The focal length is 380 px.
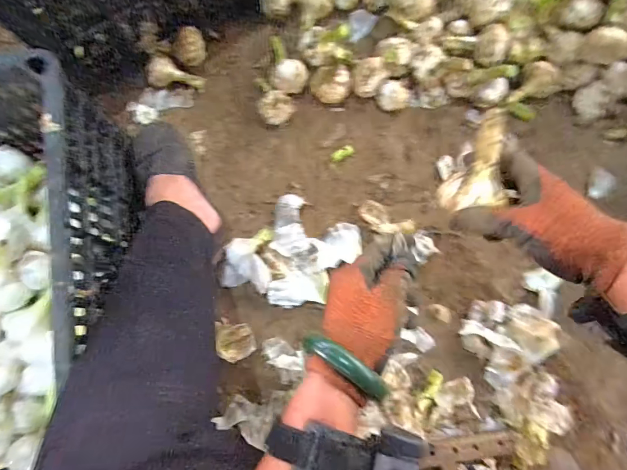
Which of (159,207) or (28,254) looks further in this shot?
(159,207)

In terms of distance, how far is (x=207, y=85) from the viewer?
593 millimetres

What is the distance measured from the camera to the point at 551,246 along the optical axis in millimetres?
285

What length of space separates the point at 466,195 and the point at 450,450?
0.372 metres

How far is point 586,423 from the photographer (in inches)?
21.10

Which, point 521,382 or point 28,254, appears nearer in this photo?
point 28,254

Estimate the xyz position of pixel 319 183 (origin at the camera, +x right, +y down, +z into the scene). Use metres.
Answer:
(0.010, -0.079, 0.574)

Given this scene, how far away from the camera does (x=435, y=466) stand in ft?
1.652

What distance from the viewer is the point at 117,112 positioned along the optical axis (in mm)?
578

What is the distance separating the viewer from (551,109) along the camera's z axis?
0.607 meters

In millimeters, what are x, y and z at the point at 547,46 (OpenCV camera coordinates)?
(345, -277, 555)

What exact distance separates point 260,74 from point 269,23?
76 millimetres

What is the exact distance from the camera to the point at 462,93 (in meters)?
0.569

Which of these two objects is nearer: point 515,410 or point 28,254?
point 28,254

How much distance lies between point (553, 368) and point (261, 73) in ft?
2.070

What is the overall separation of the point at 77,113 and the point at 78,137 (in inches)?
1.13

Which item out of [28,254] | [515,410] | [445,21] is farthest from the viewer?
[445,21]

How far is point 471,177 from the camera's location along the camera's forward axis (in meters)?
0.334

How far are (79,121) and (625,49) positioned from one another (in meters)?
0.691

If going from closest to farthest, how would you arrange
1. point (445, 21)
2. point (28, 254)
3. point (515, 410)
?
point (28, 254) < point (515, 410) < point (445, 21)

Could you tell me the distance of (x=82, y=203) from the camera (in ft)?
1.322

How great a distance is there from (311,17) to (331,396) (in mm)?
549

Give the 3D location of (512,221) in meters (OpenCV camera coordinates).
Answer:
(0.157, -0.011, 0.296)
